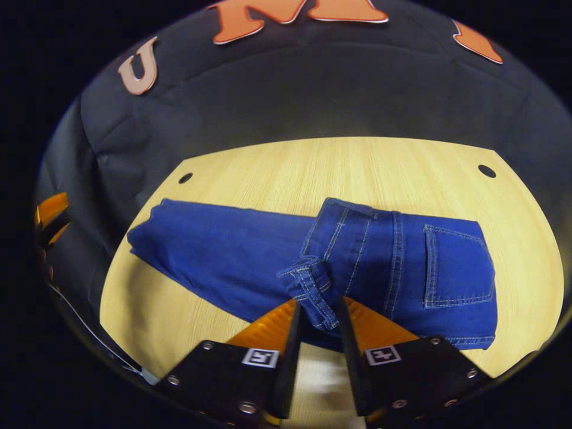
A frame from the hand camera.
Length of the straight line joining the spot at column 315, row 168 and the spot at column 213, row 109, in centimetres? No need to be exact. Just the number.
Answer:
34
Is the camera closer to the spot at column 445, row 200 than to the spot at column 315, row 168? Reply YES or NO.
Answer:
YES
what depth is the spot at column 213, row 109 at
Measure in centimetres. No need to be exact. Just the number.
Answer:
41
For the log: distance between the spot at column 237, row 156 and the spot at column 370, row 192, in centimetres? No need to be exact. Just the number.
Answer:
36
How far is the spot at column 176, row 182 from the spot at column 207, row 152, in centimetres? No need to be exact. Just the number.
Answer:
16
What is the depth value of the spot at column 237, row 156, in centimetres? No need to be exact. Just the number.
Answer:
48
